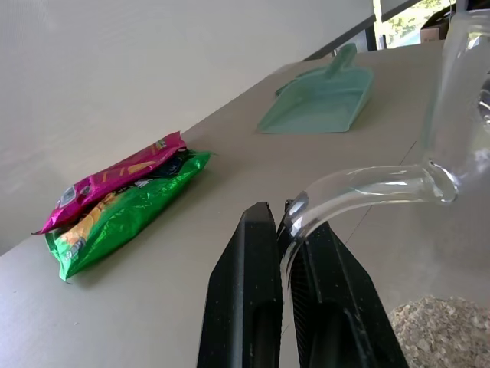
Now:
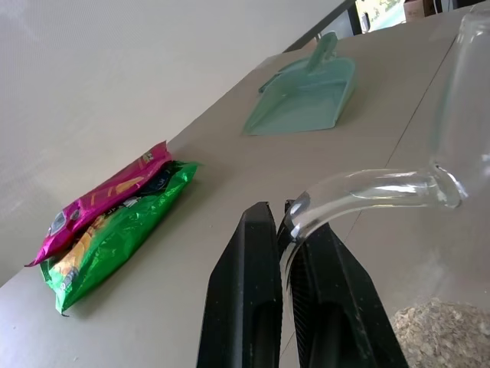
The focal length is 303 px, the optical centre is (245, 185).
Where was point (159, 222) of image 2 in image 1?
[168, 205]
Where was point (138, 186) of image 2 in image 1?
[150, 168]
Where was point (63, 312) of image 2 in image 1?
[67, 279]
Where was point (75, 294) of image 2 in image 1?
[80, 262]
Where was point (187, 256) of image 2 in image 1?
[195, 238]
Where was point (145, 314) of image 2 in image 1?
[149, 288]
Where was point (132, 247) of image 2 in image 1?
[140, 225]
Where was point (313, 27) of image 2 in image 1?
[331, 41]
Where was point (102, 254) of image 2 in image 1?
[110, 228]
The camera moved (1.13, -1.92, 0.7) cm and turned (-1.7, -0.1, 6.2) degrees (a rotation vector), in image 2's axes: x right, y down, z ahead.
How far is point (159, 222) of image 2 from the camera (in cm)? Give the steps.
Match in image 1: (168, 205)
Lens distortion: small
Without the rotation = (168, 205) rotated by (1.7, 0.1, -6.2) degrees = (171, 204)
Disparity in y = 204 - 222 = -18 px
Pixels from centre = 204 - 185 = 19 px
Depth = (focal length · move down - pixels from centre · move ahead) / disparity = (303 · (-1.92) - 19 · 0.7) / (-18) = (-581.76 - 13.3) / (-18) = -595.06 / (-18) = 33.1 cm
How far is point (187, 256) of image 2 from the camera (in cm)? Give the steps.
Match in image 1: (195, 238)
Lens distortion: small
Without the rotation = (195, 238) rotated by (1.7, 0.1, -6.2) degrees = (201, 234)
Disparity in y = 234 - 256 = -22 px
Pixels from centre = 234 - 185 = 49 px
Depth = (focal length · move down - pixels from centre · move ahead) / disparity = (303 · (-1.92) - 49 · 0.7) / (-22) = (-581.76 - 34.3) / (-22) = -616.06 / (-22) = 28.0 cm
